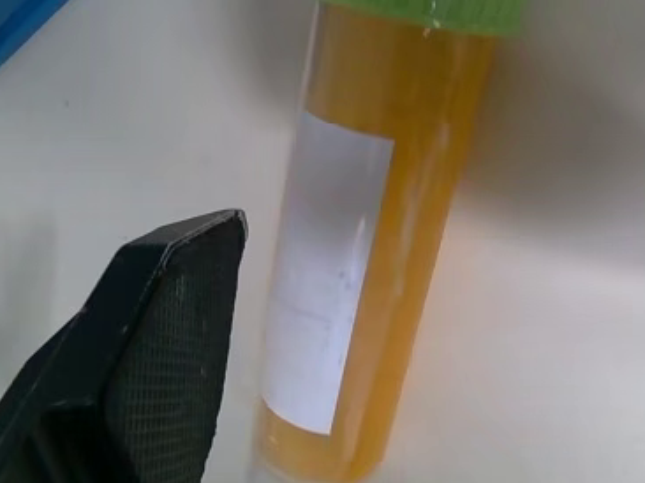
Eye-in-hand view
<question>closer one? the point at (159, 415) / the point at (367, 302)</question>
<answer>The point at (159, 415).</answer>
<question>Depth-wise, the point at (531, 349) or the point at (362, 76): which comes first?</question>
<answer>The point at (362, 76).</answer>
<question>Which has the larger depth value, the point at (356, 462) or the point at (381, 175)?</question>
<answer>The point at (356, 462).</answer>
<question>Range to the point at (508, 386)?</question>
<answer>128 mm.</answer>
